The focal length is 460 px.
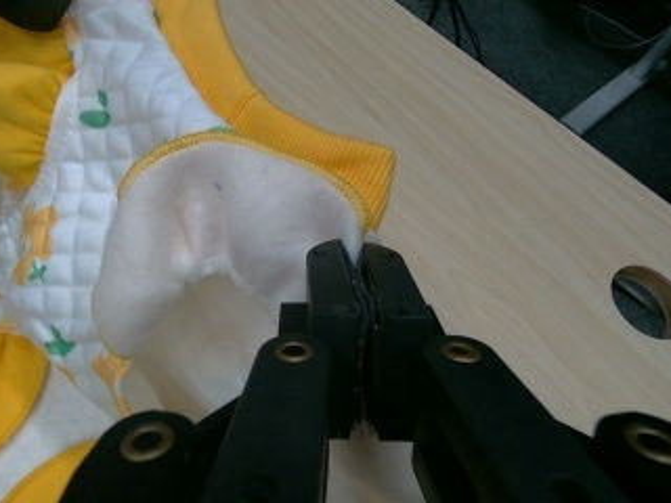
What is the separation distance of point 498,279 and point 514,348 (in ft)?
0.143

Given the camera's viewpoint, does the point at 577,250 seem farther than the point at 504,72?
No

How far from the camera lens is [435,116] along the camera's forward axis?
34.7 cm

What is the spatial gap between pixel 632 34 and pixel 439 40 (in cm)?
146.4

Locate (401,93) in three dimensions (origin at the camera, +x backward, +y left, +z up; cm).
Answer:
(-35.4, -5.0, 12.2)

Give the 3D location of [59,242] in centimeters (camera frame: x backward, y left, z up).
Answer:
(-15.2, 9.6, 0.3)

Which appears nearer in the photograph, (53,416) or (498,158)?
(53,416)

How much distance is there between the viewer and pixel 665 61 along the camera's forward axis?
145.6cm

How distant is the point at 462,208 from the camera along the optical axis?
31.1cm

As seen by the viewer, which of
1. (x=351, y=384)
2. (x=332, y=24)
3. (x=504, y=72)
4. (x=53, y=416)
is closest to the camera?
(x=351, y=384)

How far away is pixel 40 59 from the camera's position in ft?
0.508

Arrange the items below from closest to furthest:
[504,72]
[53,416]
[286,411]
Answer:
[286,411] < [53,416] < [504,72]

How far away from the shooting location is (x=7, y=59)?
0.155 m

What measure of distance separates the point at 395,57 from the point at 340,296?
0.338 metres

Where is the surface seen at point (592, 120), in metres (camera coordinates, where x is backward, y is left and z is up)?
(-1.271, -0.695, 0.356)

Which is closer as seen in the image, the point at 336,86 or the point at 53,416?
the point at 53,416

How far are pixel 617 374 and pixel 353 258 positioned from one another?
243 mm

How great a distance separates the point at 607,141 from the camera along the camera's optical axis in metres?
1.265

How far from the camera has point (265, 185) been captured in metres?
0.098

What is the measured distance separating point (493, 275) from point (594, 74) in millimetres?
1400

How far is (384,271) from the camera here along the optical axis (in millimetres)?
91

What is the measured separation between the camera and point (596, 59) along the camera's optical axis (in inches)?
56.28

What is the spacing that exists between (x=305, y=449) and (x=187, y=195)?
0.068 meters
